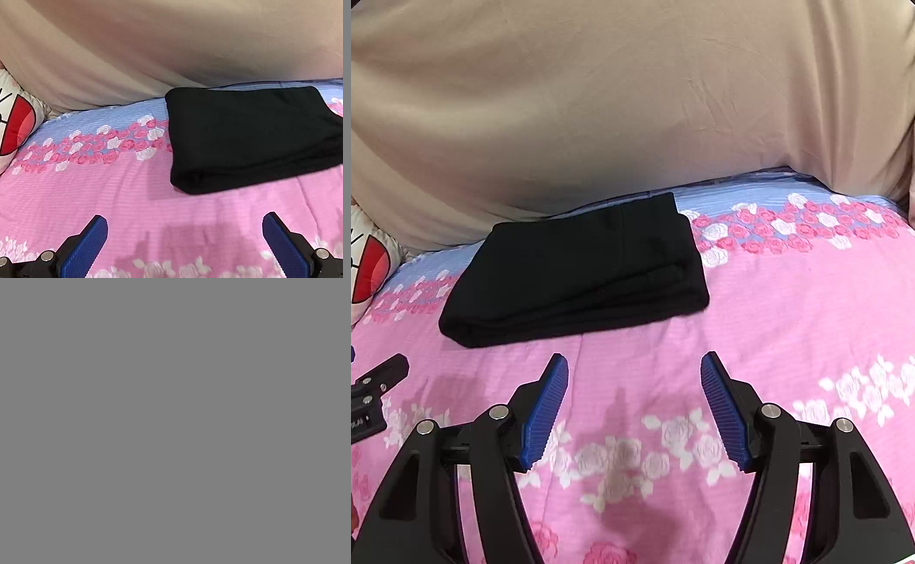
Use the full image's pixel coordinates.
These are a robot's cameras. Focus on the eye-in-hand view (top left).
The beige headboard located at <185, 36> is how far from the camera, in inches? The beige headboard located at <185, 36> sits about 11.7 inches away.
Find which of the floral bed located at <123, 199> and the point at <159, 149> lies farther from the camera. I think the point at <159, 149>.
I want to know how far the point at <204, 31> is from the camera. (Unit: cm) Close to 28.5 centimeters.
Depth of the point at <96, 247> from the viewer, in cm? Approximately 8.8 centimeters.
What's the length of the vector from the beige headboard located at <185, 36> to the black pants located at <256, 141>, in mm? 213 millimeters
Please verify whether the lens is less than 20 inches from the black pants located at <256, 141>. yes
